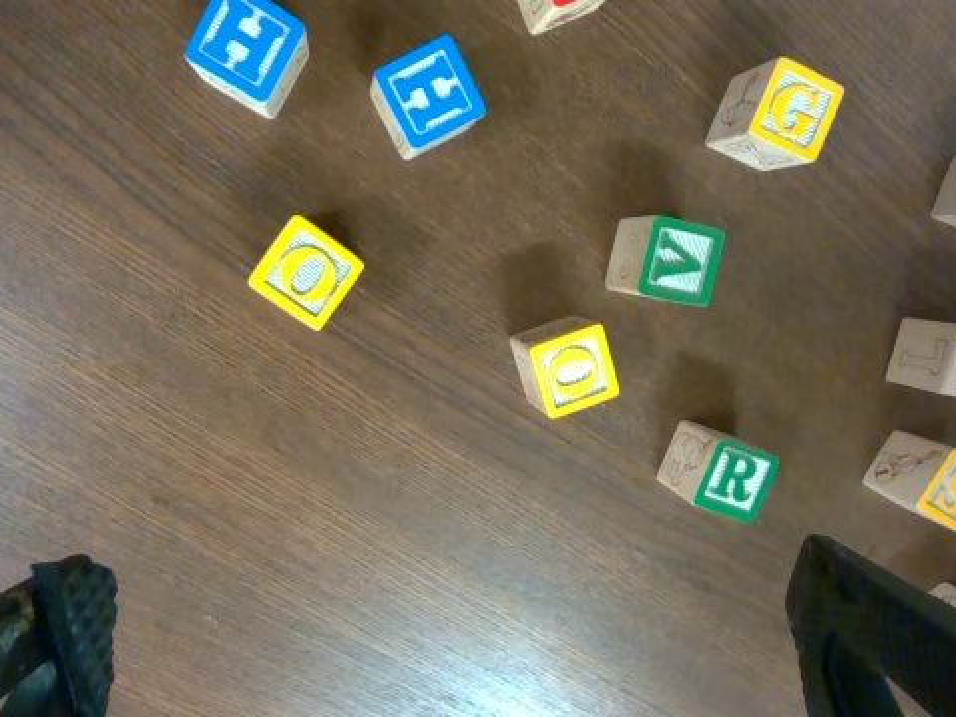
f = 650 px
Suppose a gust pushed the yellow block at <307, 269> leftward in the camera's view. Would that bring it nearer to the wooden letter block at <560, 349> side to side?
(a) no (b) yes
a
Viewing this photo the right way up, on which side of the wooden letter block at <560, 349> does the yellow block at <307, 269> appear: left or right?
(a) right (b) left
b
